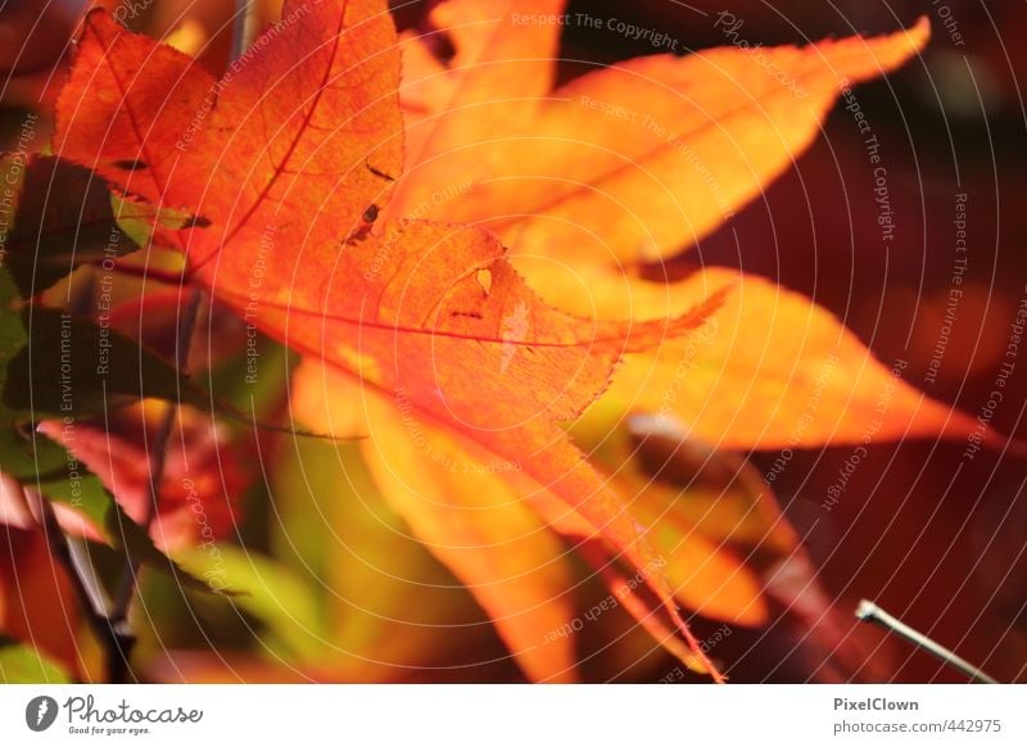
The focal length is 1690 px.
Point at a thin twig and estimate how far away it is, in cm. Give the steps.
Pixel: (155, 492)
Edge pixels: (109, 680), (194, 288)
Span in pixels = √((194 - 109)² + (680 - 288)²) = 401 px
Actual span ≈ 3.5 cm
Depth = focal length × actual span / span in pixels = 1690 × 3.5 / 401 = 14.8 cm
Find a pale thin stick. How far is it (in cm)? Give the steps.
Pixel: (919, 639)
Edge pixels: (859, 605), (998, 683)
Span in pixels = √((998 - 859)² + (683 - 605)²) = 159 px
Actual span ≈ 1.5 cm
Depth = focal length × actual span / span in pixels = 1690 × 1.5 / 159 = 15.9 cm
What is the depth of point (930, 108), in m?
0.154
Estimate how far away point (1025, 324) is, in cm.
15.6
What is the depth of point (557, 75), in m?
0.149
